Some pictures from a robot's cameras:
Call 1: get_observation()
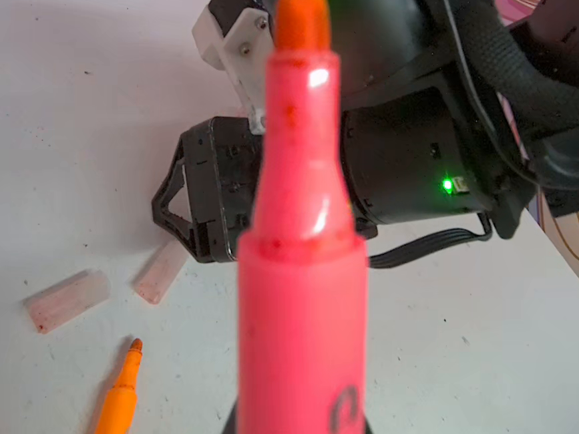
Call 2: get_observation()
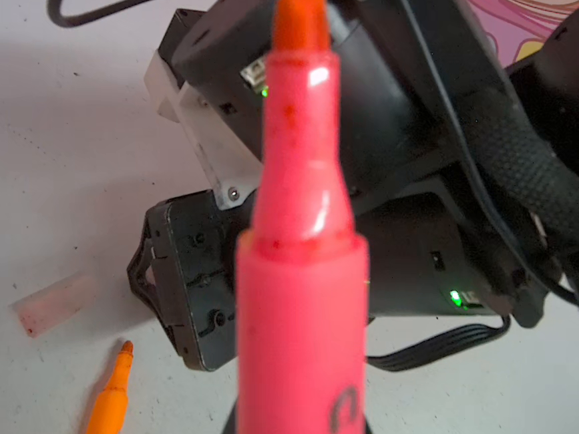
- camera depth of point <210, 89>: 11 cm
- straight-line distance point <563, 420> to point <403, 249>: 41 cm
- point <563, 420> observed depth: 44 cm
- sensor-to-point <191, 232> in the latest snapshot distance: 19 cm
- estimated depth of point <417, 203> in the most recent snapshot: 13 cm
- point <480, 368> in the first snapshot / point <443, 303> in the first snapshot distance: 6 cm
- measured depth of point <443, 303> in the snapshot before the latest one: 43 cm
